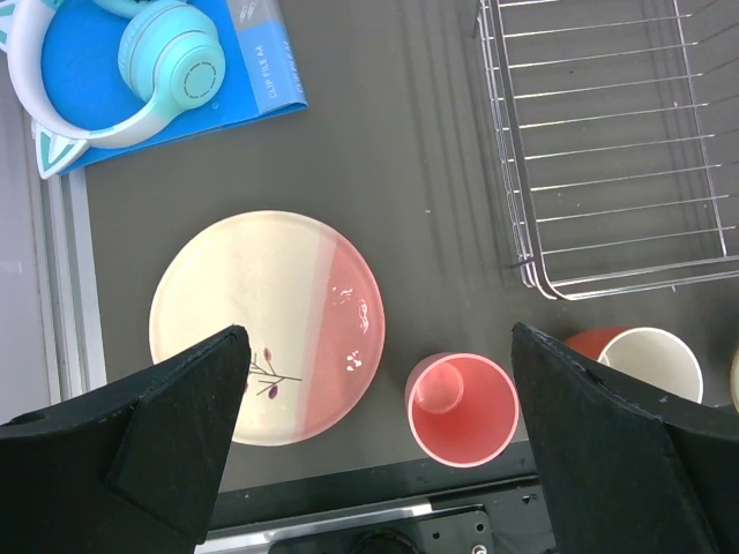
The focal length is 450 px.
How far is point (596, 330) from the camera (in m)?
0.38
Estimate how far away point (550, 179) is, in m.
0.44
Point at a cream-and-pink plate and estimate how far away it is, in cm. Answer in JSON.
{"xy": [278, 274], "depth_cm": 41.3}
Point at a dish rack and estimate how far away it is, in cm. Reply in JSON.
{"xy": [614, 92], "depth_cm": 44.7}
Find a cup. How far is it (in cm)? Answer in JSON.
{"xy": [460, 395], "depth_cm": 41.2}
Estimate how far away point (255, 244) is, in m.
0.41
